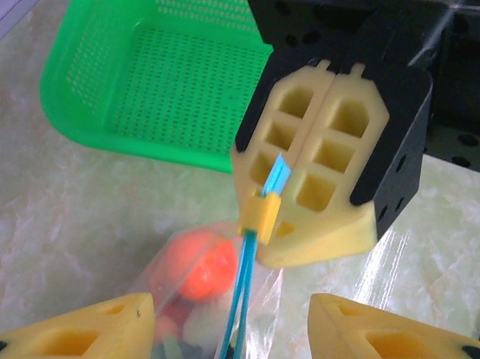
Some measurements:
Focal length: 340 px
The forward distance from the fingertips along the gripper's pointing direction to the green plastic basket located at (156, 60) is 15.9 inches.
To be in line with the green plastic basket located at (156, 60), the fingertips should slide 4.1 inches to the left.
